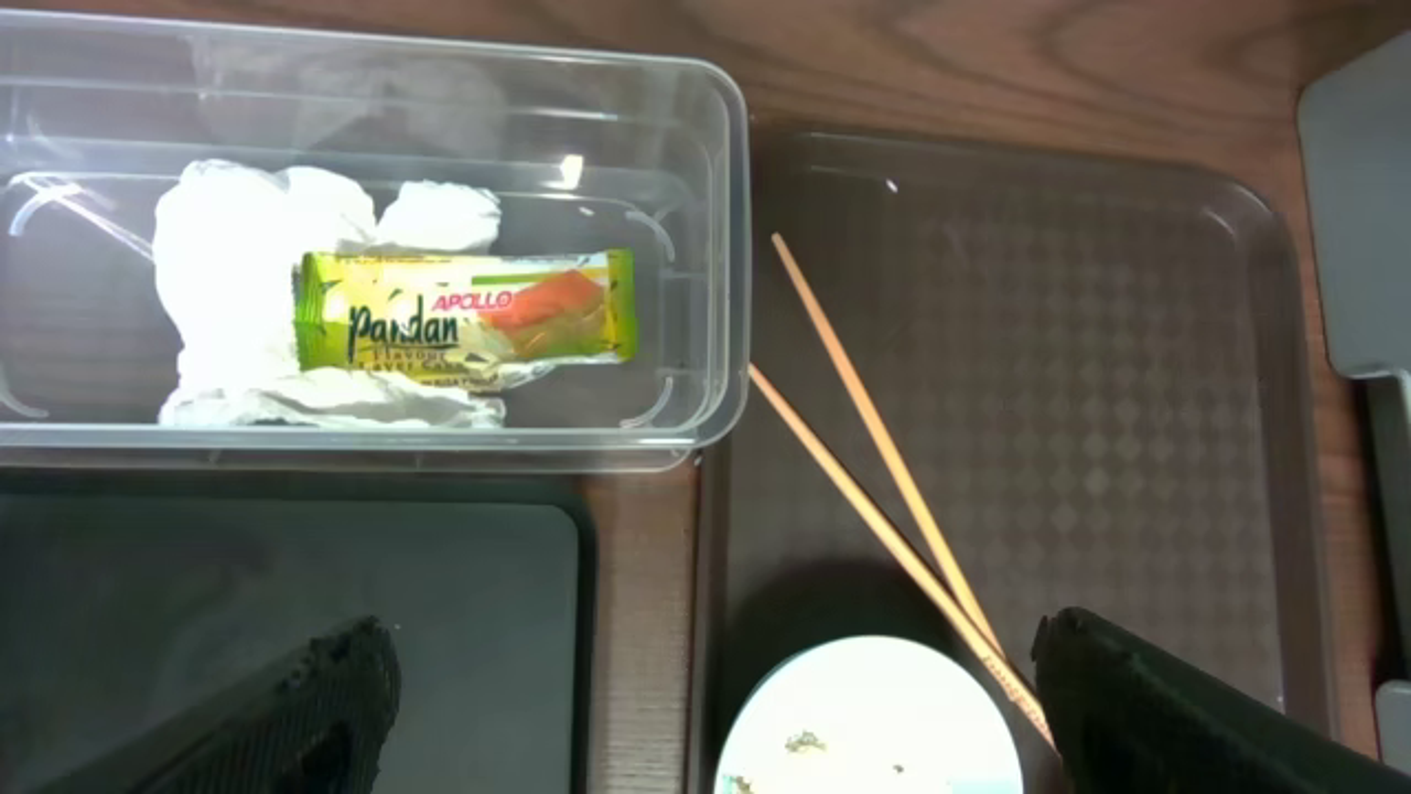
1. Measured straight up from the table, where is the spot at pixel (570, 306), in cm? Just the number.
2.6
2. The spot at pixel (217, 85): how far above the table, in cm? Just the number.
5.6
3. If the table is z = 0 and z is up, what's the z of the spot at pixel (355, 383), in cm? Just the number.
3.7
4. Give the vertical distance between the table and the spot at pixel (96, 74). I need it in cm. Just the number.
6.5
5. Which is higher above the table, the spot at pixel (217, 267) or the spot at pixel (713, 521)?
spot at pixel (217, 267)
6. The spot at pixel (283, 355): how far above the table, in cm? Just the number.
4.3
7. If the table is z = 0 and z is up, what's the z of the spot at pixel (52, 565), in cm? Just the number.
0.0
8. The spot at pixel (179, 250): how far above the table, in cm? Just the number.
5.1
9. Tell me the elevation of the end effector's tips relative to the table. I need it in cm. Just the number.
22.4
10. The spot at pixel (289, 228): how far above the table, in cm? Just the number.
4.9
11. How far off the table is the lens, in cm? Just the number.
32.3
